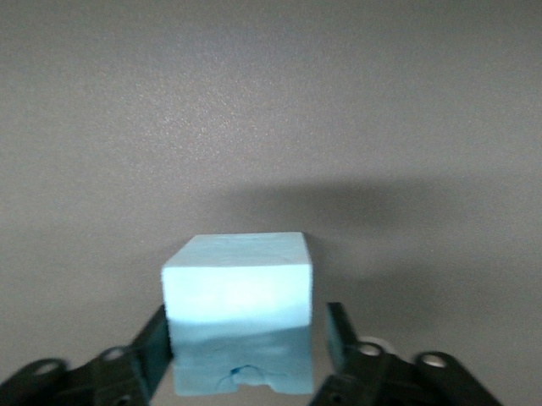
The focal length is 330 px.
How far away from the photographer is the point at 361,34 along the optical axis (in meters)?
0.172

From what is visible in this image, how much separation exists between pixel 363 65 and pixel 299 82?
3.5 cm

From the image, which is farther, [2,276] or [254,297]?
[2,276]

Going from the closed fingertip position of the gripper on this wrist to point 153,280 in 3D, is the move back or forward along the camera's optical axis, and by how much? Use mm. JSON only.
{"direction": "forward", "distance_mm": 25}

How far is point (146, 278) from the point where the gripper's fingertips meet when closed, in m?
0.071

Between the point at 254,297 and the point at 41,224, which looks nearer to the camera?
the point at 254,297

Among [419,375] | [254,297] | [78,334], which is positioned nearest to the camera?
[419,375]

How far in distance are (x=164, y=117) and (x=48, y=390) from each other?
0.131 m

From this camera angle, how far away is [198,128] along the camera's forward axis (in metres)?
0.178

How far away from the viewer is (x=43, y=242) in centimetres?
18.7

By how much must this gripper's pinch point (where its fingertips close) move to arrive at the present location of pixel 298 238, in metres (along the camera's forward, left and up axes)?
(0.009, -0.023, 0.046)

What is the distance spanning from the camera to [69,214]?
18.5 cm

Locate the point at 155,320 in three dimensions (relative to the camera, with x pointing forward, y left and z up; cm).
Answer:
(13.8, 5.0, -4.8)

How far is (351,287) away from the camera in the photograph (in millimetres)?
188

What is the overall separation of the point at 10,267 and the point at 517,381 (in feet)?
1.001

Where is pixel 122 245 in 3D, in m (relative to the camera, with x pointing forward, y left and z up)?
(0.187, 0.086, -0.022)

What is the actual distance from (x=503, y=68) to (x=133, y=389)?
219mm

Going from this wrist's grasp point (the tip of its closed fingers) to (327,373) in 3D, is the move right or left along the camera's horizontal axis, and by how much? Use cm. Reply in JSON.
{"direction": "right", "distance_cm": 4.2}

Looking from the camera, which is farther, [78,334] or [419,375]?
[78,334]

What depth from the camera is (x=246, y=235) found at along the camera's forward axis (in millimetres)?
180

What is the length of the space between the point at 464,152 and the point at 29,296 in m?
0.262

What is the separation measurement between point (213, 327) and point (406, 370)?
72 millimetres

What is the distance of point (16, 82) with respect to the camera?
176mm

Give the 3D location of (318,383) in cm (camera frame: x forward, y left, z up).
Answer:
(19.6, -2.7, -10.6)

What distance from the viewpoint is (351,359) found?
0.106 meters

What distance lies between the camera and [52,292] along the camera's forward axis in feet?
0.625

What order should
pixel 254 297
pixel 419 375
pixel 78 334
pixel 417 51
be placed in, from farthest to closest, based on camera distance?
pixel 78 334, pixel 417 51, pixel 254 297, pixel 419 375
